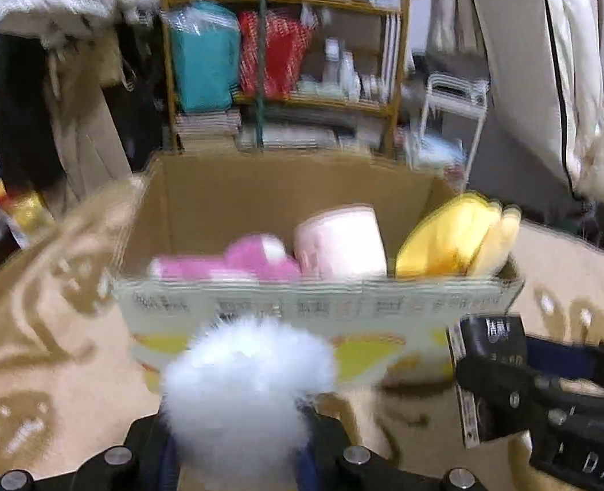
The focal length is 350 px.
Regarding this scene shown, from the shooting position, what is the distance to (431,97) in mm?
856

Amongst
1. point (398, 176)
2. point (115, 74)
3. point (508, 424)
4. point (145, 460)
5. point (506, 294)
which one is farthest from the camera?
point (115, 74)

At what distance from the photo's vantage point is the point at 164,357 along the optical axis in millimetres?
185

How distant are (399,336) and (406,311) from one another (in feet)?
0.082

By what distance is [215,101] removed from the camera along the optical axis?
95.8 cm

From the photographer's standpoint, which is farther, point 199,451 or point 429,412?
point 429,412

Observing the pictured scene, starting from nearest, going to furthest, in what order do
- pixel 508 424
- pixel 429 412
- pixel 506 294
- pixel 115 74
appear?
pixel 508 424 → pixel 506 294 → pixel 429 412 → pixel 115 74

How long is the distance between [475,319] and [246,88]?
97.9cm

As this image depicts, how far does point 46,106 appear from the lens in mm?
719

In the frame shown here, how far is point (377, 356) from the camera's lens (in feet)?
0.714

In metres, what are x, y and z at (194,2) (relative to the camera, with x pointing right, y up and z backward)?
(-0.257, 0.709, -0.803)

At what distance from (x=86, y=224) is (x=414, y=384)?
423mm

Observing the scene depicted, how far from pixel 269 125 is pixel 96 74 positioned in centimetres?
55.5

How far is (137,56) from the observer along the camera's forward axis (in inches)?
38.03

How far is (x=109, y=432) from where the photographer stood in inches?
7.32

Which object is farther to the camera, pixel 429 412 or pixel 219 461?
pixel 429 412

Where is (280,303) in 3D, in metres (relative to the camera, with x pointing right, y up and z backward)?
(-0.010, -0.028, -0.167)

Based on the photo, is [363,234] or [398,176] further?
[398,176]

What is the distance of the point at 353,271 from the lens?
250 millimetres

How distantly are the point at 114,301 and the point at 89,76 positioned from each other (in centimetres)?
85.2

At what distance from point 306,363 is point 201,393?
0.034 metres

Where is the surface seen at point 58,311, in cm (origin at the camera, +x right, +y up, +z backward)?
(-22.8, -5.7, -27.3)

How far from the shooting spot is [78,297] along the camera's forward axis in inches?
11.38
